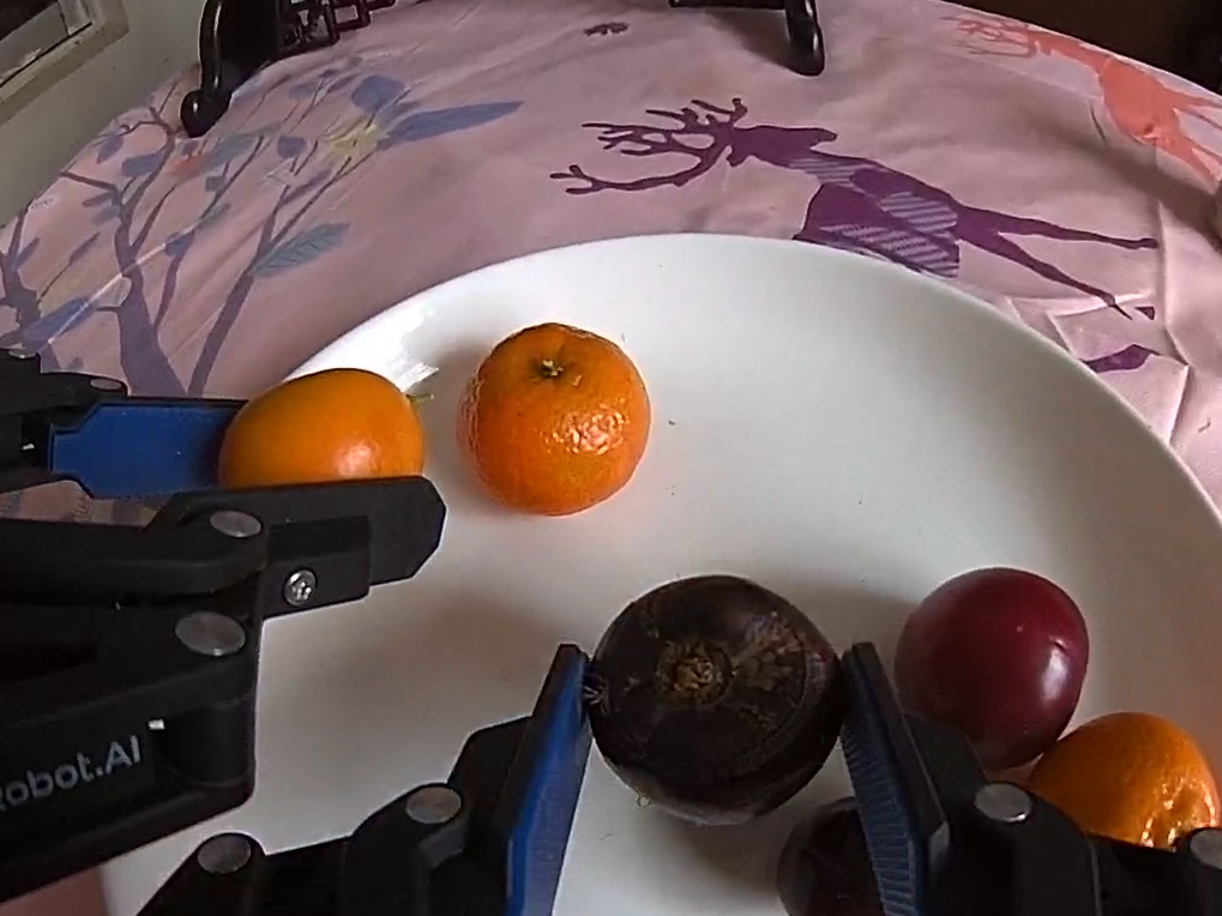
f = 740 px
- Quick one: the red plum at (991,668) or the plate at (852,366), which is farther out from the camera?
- The farther one is the plate.
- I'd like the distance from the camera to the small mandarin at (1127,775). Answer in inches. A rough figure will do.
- About 4 inches.
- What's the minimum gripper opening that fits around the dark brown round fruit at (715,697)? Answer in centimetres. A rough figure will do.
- Around 4 centimetres across.
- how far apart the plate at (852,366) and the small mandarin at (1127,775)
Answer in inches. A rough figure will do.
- They're about 5 inches apart.
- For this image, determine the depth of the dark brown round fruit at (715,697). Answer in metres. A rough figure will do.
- About 0.11 metres.
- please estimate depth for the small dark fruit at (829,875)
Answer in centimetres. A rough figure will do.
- It's about 11 centimetres away.
